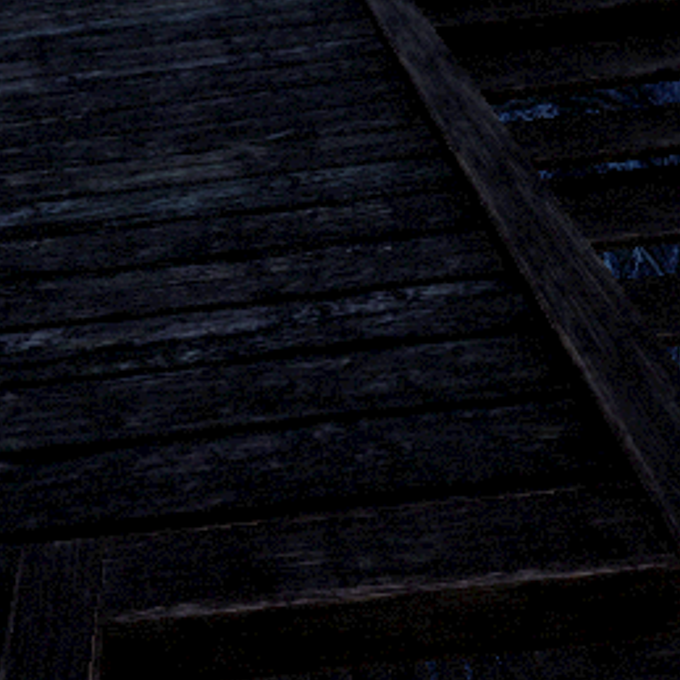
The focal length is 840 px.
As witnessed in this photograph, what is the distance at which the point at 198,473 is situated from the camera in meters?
1.63

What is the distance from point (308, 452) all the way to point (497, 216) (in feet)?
2.61

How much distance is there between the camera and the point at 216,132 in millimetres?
2603

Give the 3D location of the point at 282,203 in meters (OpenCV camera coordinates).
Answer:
(-0.16, -0.38, 2.30)

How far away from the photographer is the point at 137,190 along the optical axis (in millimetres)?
2362

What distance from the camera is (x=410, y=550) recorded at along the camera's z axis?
1479 millimetres

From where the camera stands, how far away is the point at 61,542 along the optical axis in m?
1.48

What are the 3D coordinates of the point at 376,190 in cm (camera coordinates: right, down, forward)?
(9, -42, 232)

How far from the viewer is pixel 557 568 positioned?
146 cm

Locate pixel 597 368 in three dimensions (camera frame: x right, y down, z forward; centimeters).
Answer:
(47, 3, 172)

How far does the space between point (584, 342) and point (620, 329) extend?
0.09 m

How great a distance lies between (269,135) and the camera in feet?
8.45

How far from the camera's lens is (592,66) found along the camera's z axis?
12.2ft

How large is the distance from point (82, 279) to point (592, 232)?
7.08ft

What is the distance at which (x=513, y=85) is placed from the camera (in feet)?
11.9

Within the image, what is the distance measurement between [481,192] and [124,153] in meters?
1.11
